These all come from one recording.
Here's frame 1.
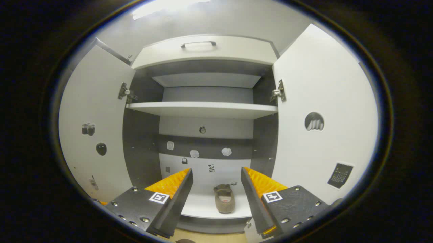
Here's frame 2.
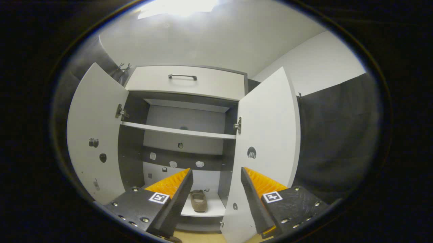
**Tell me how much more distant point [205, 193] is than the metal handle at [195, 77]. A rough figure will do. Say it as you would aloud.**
twenty centimetres

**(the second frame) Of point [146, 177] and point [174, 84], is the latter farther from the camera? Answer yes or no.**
no

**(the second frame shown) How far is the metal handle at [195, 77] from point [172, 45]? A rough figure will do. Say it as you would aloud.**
one hundred sixty-six centimetres

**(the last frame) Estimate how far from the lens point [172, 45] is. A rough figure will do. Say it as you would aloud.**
one hundred twenty-four centimetres

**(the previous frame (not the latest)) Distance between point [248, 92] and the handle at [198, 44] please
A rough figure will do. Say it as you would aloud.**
thirty-seven centimetres

